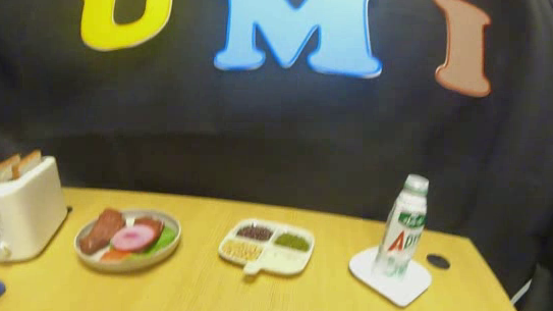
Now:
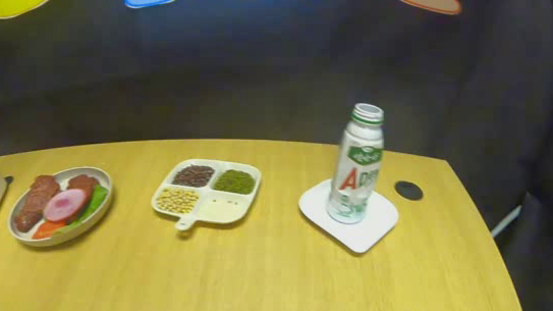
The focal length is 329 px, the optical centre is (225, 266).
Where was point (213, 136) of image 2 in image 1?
[272, 202]
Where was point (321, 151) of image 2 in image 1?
[364, 225]
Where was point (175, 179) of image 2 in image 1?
[239, 233]
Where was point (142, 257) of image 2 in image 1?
[209, 293]
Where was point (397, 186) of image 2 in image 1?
[429, 257]
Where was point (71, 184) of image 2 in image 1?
[138, 222]
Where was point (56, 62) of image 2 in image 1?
[141, 107]
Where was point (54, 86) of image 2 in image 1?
[134, 129]
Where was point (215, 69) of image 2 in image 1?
[284, 141]
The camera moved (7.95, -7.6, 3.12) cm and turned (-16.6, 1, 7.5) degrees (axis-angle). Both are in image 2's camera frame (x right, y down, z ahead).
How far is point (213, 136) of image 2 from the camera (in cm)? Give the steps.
In image 1: (272, 202)
Lens distortion: too large to triangulate
Depth: about 62.3 cm
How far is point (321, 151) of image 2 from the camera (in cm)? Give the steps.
In image 1: (364, 225)
Lens distortion: too large to triangulate
Depth: about 59.4 cm
